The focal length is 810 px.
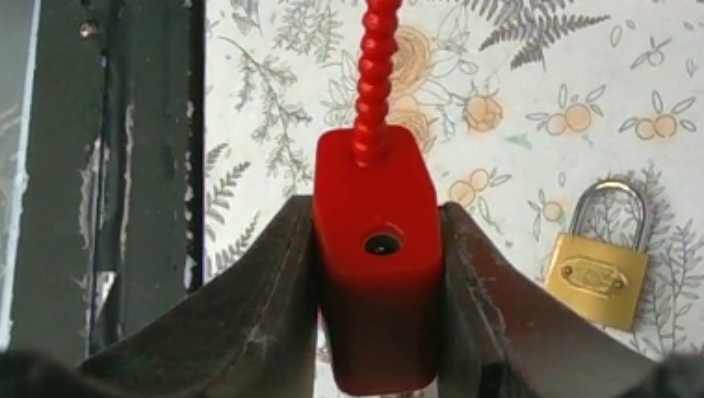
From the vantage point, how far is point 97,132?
47.1cm

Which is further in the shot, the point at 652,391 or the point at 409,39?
the point at 409,39

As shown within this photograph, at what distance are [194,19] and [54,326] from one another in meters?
0.19

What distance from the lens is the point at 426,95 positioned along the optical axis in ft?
1.26

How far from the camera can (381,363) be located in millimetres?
130

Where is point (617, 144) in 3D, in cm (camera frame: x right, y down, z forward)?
(11.3, -2.3, 33.6)

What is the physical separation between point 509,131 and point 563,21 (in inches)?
2.26

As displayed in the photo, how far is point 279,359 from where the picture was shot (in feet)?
0.29

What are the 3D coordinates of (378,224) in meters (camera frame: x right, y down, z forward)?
(0.004, 0.004, 0.123)

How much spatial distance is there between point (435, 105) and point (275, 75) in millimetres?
97

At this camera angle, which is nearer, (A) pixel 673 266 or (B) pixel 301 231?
(B) pixel 301 231

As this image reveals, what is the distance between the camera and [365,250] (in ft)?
0.40

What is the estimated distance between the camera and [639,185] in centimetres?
32.7

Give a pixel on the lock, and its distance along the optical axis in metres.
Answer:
[376, 261], 0.118 metres

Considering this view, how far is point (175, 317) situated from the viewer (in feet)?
0.30

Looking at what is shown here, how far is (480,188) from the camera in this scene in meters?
0.36

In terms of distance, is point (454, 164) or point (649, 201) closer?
point (649, 201)

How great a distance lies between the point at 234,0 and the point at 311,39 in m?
0.06
